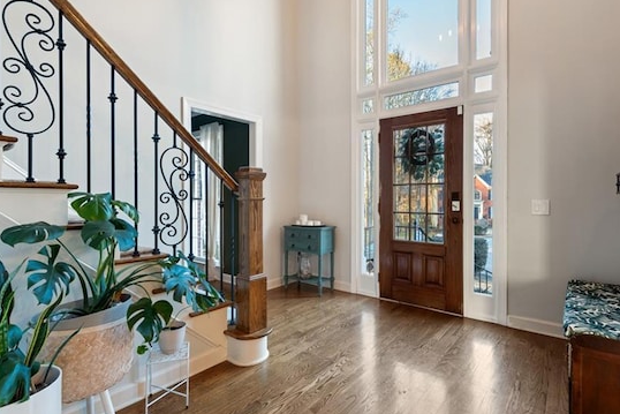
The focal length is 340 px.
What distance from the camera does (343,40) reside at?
423 cm

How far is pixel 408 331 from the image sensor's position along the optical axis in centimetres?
299

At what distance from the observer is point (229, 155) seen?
16.4 ft

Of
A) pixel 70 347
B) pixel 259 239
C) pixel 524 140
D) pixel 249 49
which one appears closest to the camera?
pixel 70 347

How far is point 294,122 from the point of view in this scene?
186 inches

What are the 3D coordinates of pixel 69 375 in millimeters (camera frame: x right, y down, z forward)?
(-898, 631, 1341)

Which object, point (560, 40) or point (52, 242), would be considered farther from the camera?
point (560, 40)

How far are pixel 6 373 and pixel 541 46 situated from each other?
3.88 m

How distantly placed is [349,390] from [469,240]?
1.95 metres

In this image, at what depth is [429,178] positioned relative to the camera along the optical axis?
11.7 ft

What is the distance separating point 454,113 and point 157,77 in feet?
9.50

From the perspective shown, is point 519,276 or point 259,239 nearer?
point 259,239

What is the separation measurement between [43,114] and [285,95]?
2680 mm

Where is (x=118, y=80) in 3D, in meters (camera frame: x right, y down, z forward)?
(-1.67, -1.11, 3.08)

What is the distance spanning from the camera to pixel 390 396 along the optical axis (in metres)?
2.03

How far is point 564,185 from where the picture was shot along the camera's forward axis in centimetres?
278

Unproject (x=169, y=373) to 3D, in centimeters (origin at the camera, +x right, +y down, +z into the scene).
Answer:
(-85, 102, 216)

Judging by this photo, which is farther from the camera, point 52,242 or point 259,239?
point 259,239

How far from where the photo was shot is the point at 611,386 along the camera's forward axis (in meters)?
1.60

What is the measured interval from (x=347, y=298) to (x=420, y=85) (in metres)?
2.51

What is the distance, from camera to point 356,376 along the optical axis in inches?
88.7

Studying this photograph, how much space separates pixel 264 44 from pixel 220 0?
0.69 m

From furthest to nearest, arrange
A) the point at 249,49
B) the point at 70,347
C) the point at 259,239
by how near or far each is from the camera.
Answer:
the point at 249,49 → the point at 259,239 → the point at 70,347
